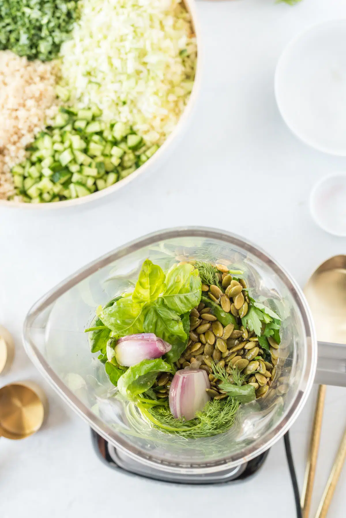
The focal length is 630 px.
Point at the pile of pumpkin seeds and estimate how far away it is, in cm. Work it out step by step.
Pixel: (228, 339)
Edges: (193, 261), (256, 396)
Apparent size = sqrt((256 - 193)**2 + (396 - 261)**2) = 149 px
Physical size ~ 11.4 cm
Depth = focal length * physical size / apparent size = 630 * 11.4 / 149 = 48.2 cm
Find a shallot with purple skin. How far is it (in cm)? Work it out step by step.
Pixel: (139, 348)
Edges: (114, 352), (169, 343)
Apparent size = sqrt((169 - 114)**2 + (352 - 343)**2) = 56 px
Physical size ~ 3.9 cm
Depth = focal length * physical size / apparent size = 630 * 3.9 / 56 = 43.9 cm
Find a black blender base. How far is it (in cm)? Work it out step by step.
Pixel: (163, 476)
Edges: (97, 455), (251, 476)
Apparent size = sqrt((251 - 97)**2 + (476 - 455)**2) = 155 px
Physical size ~ 14.8 cm
Depth = focal length * physical size / apparent size = 630 * 14.8 / 155 = 60.2 cm
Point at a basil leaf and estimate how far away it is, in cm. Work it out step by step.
Pixel: (141, 377)
Edges: (119, 391), (165, 361)
Apparent size = sqrt((165 - 119)**2 + (391 - 361)**2) = 55 px
Physical size ~ 3.8 cm
Depth = focal length * physical size / apparent size = 630 * 3.8 / 55 = 43.5 cm
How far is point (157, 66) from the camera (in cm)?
60.2
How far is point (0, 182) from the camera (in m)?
0.625
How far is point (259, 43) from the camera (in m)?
0.657
